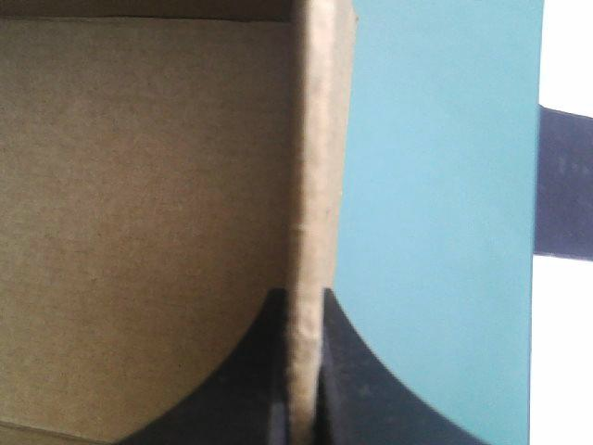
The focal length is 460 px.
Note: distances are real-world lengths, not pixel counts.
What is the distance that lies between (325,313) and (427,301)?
0.242 meters

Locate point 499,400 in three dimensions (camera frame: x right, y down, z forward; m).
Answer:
(0.142, 0.139, 0.322)

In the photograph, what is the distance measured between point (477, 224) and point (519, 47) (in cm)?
15.3

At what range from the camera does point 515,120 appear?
14.34 inches

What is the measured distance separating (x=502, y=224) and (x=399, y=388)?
1.000 ft

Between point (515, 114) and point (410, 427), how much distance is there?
0.355 meters

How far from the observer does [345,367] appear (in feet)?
0.268

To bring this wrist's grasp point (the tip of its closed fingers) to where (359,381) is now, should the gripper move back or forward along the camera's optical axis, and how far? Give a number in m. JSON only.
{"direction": "back", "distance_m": 0.045}

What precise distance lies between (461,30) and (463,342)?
241 millimetres

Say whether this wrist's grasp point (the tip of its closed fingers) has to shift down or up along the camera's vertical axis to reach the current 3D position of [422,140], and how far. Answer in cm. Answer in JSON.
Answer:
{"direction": "up", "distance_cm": 7.8}

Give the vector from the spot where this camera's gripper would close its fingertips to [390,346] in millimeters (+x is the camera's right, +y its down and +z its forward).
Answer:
(63, 67, 190)

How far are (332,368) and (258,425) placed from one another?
0.022 metres

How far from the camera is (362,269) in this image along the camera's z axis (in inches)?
12.54

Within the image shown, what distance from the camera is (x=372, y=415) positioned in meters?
0.067

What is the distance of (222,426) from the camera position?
6.3 cm

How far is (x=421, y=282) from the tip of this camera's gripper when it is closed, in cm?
22.3

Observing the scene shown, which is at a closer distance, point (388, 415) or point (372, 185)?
point (388, 415)

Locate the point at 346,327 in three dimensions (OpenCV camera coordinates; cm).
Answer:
(1.1, 2.7, 9.7)

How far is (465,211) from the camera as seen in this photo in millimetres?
343

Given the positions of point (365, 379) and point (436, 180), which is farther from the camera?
point (436, 180)

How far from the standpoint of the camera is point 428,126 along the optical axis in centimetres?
35.0

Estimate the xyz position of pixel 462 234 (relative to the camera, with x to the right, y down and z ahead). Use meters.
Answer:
(0.123, 0.024, 0.339)

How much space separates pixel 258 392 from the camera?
0.073 metres

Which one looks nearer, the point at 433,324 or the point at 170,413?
the point at 170,413

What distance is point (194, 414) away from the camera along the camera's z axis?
6.6cm
